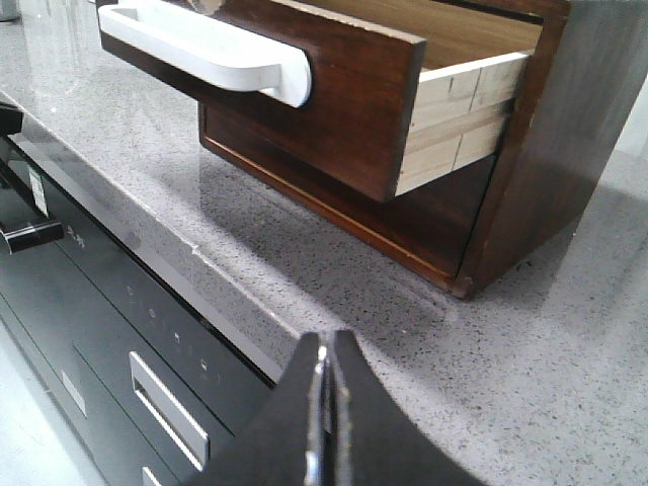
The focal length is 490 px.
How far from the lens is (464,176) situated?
1.102 ft

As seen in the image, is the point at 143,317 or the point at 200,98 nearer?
the point at 200,98

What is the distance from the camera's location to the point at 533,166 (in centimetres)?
33.9

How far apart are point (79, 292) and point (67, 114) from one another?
0.879 ft

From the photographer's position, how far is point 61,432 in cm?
123.7

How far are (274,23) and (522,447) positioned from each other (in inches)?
10.33

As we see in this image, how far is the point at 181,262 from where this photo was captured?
16.38 inches

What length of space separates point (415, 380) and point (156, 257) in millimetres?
276

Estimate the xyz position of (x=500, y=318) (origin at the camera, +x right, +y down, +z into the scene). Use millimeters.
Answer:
(125, 62, 359)

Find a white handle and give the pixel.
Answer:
(214, 46)

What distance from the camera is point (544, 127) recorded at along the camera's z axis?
1.058 feet

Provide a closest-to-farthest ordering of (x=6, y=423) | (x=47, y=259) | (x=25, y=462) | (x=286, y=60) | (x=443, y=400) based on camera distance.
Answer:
(x=286, y=60)
(x=443, y=400)
(x=47, y=259)
(x=25, y=462)
(x=6, y=423)

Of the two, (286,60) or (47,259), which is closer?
(286,60)

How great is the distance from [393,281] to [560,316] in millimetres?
125

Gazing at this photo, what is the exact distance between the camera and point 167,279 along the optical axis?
18.30 inches

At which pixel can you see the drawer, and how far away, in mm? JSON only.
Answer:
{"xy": [344, 91], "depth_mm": 245}

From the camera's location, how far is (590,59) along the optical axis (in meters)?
0.328

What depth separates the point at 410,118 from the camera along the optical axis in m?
0.236

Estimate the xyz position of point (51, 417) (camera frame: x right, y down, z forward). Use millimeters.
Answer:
(-703, 470, 1272)
